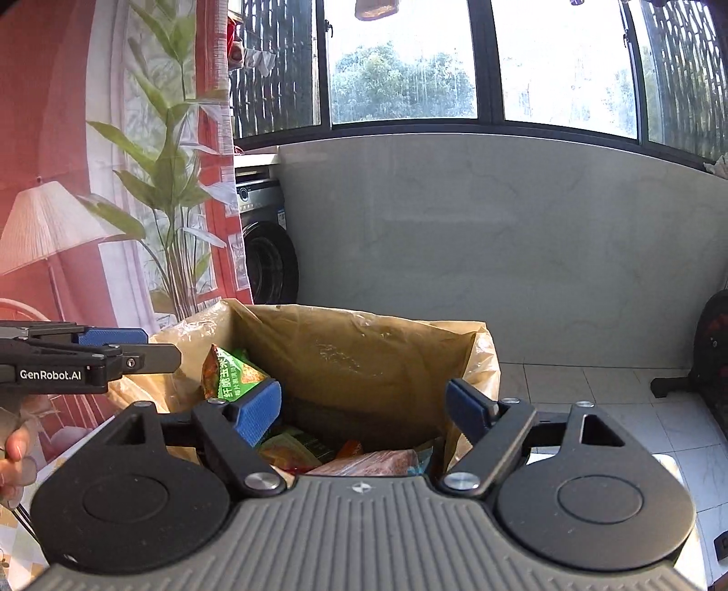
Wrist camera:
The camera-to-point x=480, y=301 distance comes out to 1.36 metres.
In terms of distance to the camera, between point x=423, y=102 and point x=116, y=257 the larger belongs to point x=423, y=102.
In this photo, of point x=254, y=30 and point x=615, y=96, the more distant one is point x=254, y=30.
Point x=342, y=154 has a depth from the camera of 1.30 metres.
